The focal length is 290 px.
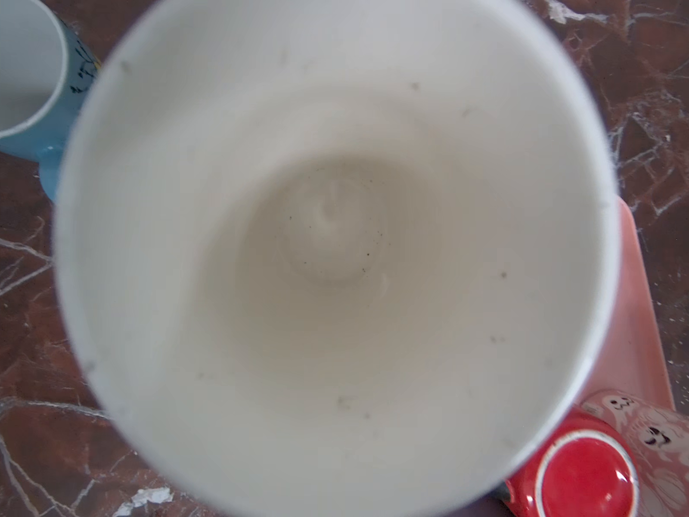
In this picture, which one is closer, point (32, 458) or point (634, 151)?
point (32, 458)

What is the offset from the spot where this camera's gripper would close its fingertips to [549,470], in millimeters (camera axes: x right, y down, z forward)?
(128, 73, 86)

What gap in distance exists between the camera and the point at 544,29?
29.9 cm

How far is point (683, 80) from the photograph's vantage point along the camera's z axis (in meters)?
0.307

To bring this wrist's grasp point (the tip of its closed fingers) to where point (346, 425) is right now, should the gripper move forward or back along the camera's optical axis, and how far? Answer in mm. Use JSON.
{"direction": "back", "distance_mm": 29}

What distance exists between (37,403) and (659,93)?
653mm

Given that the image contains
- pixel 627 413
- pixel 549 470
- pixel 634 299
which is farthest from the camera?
pixel 634 299

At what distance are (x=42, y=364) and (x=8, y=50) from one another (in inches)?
8.70

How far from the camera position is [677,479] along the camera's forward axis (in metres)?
0.190

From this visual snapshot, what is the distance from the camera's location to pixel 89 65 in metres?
0.175

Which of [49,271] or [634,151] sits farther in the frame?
[634,151]

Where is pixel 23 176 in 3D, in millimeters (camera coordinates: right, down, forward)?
(-283, -68, 255)

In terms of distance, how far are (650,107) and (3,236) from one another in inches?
24.79

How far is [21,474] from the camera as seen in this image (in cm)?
23.9

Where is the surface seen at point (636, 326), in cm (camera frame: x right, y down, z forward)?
(28.3, 6.2, 28.1)

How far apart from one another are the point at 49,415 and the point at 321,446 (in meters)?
0.316

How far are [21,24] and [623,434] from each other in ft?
1.624

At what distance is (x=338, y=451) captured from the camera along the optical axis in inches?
2.37

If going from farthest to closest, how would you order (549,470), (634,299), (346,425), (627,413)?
(634,299) → (627,413) → (549,470) → (346,425)

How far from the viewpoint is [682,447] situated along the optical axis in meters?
0.197

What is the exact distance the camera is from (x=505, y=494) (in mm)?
189

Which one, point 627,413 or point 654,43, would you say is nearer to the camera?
point 627,413

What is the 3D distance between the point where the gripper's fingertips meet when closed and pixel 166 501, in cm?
25.4

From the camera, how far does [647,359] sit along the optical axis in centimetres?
27.8

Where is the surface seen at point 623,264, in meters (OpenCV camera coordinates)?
(0.273, 0.006, 0.284)

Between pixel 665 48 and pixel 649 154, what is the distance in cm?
11.2

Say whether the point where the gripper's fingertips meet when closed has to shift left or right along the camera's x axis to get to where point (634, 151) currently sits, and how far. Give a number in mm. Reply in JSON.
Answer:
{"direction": "right", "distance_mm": 298}
